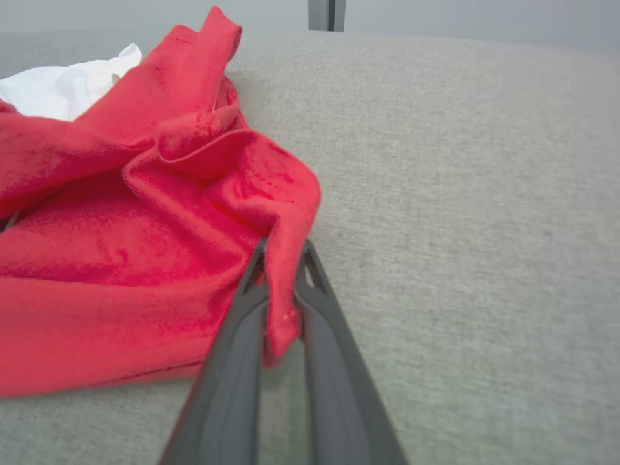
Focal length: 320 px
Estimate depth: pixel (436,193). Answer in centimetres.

Approximately 14.7cm.

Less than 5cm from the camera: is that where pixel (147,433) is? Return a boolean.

false

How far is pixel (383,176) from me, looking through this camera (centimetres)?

The camera is 15.4cm from pixel (383,176).

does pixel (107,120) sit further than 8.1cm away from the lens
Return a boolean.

true

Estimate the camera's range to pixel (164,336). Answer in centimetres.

10.4cm.

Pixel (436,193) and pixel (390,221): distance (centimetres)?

Estimated: 2.9cm.

